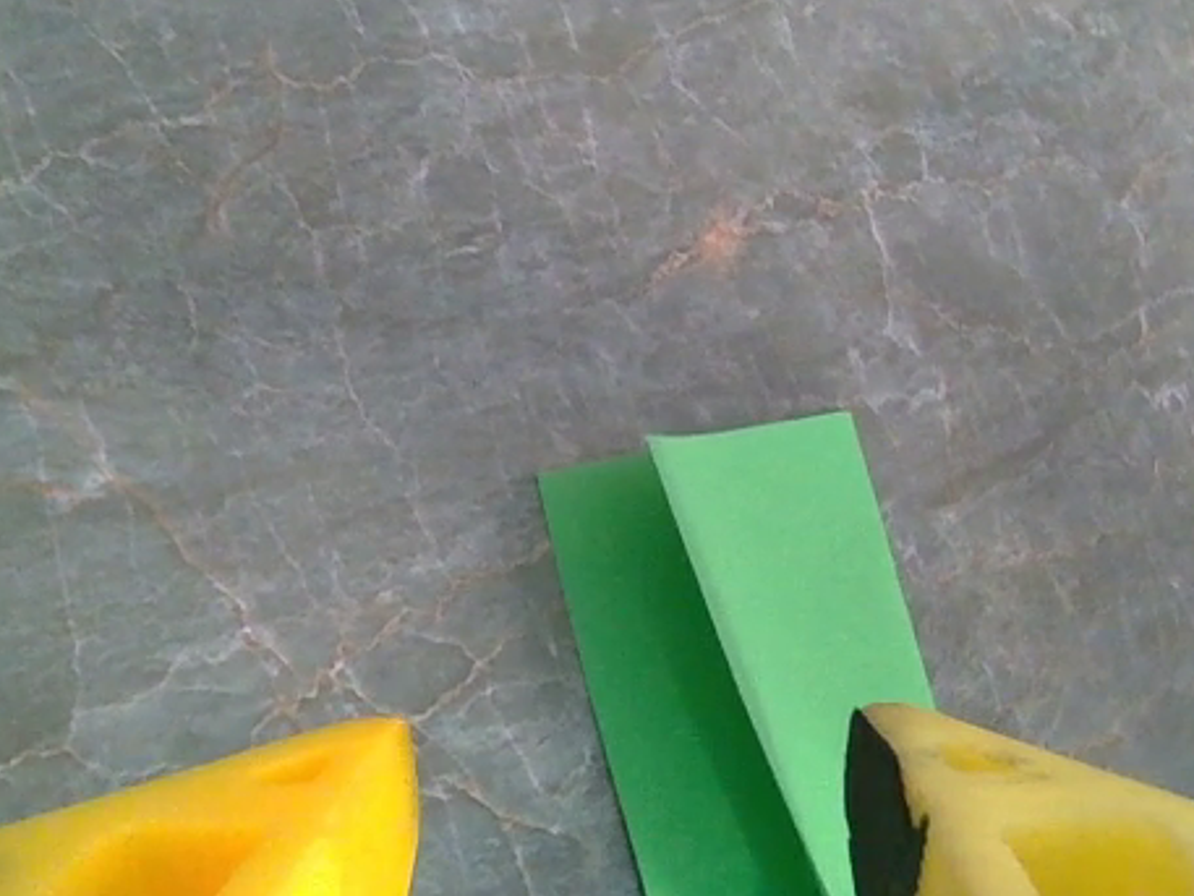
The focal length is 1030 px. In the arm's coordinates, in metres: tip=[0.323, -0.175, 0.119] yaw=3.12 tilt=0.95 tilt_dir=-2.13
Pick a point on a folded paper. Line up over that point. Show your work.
Folded paper: pixel (732, 643)
Where the gripper would land: (277, 749)
Offset right in the image ≈ 0.098 m
Offset up in the image ≈ 0.021 m
Image right, in the arm's axes = (cos(yaw), sin(yaw)) = (cos(3.12), sin(3.12)) = (-1.000, 0.022)
Image up, in the arm's axes = (-sin(yaw), cos(yaw)) = (-0.022, -1.000)
Move = offset right × image right + offset up × image up = 0.098 × (-1.000, 0.022) + 0.021 × (-0.022, -1.000) = (-0.098, -0.019) m
Target = tip + move = (0.323, -0.175) + (-0.098, -0.019) = (0.225, -0.194) m
Length of the move = √((-0.098)² + (-0.019)²) = 0.100 m
Lined up to begin with (within 0.02 m)? 0.100 ≥ 0.02, so no
